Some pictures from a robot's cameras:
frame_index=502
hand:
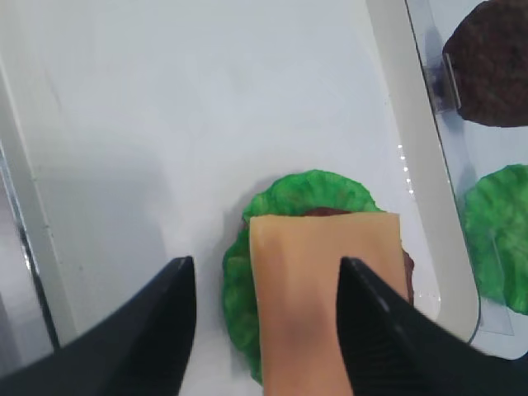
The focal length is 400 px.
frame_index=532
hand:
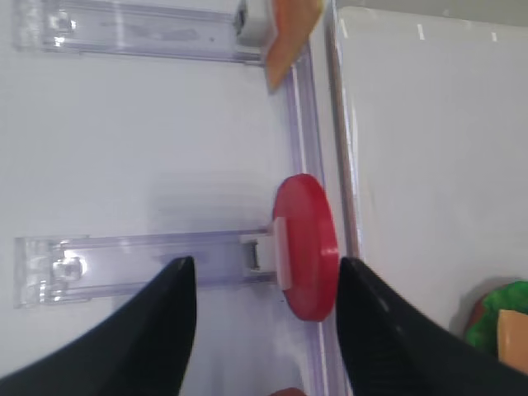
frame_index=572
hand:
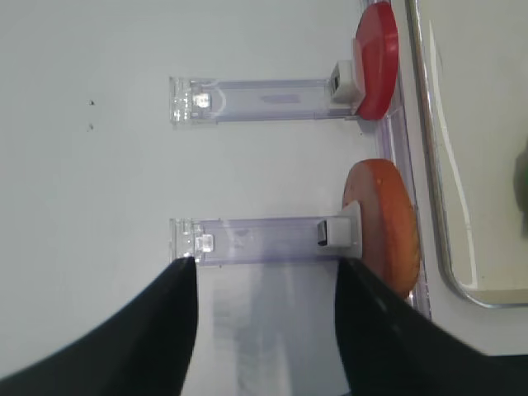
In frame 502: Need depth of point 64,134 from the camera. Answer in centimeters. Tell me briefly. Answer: Maybe 18.0 cm.
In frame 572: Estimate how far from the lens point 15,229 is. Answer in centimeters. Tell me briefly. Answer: Estimated at 29.6 cm.
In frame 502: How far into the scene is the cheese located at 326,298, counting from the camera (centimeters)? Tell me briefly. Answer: 18.3 cm, roughly.
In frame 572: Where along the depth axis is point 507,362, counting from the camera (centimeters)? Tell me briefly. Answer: About 29.3 cm.
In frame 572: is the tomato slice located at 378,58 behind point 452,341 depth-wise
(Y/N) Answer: Y.
